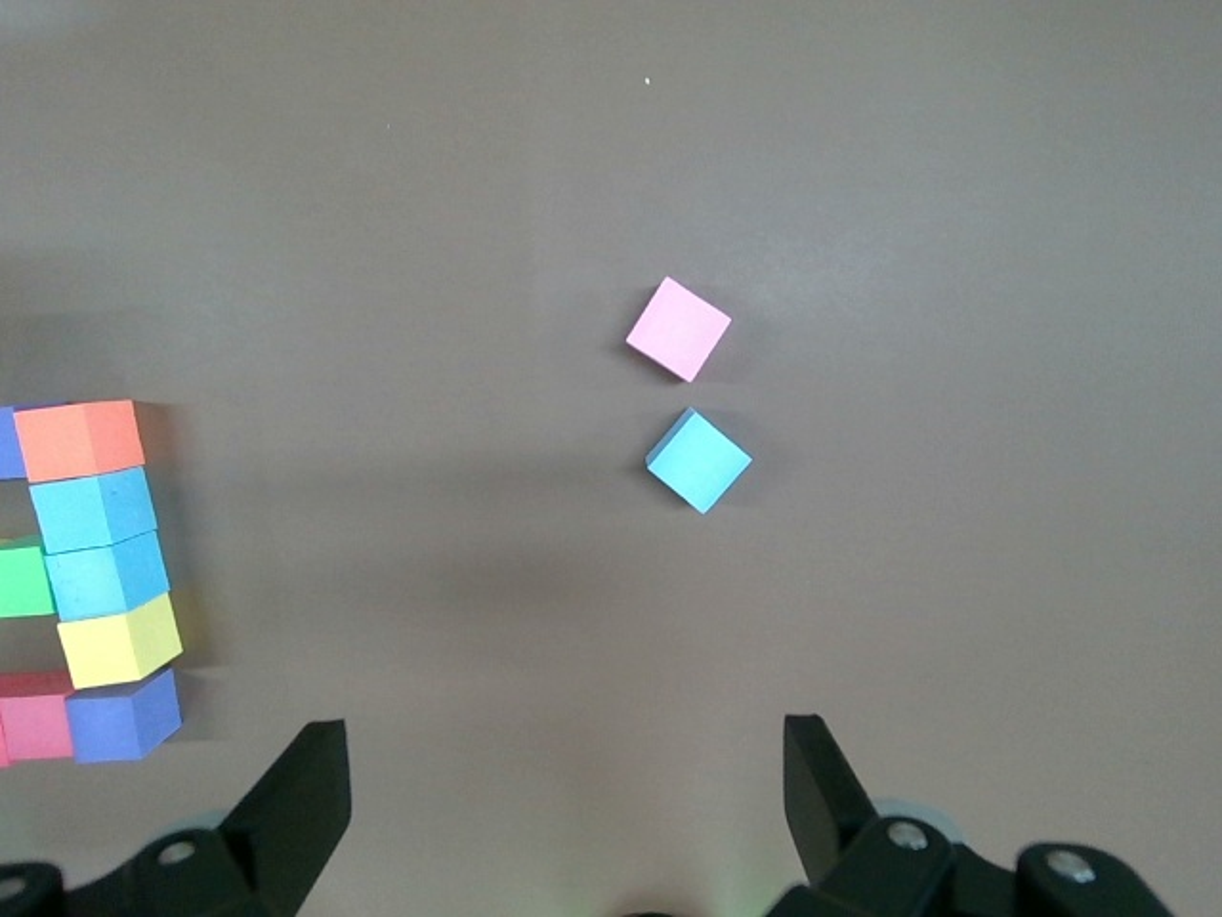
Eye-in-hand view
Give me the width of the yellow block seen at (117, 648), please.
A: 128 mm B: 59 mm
B
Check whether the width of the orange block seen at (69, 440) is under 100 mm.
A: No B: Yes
B
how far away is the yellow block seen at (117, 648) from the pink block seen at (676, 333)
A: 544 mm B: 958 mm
A
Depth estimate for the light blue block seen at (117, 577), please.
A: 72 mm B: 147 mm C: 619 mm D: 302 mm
C
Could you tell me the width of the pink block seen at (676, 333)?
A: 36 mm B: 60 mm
B
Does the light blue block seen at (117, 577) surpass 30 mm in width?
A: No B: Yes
B
